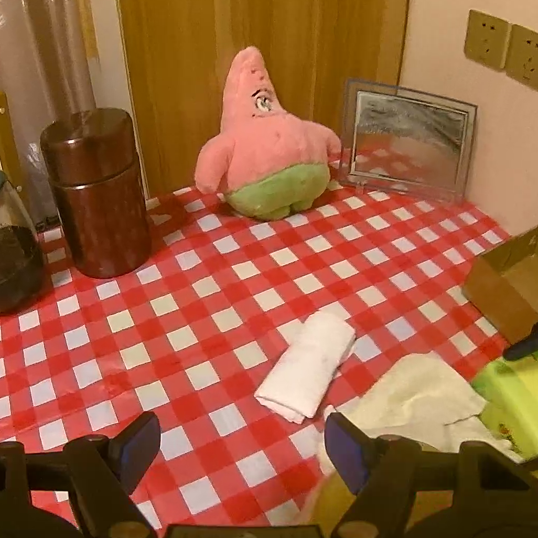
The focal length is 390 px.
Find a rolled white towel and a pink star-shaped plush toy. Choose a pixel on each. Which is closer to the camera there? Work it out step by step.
Rolled white towel: at (307, 372), depth ≈ 36.7 cm
Pink star-shaped plush toy: at (269, 160), depth ≈ 46.7 cm
Depths: 36.7 < 46.7
Closer to the camera: rolled white towel
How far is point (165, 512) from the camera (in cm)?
30.1
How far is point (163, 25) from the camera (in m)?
0.40
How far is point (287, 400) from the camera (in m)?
0.35
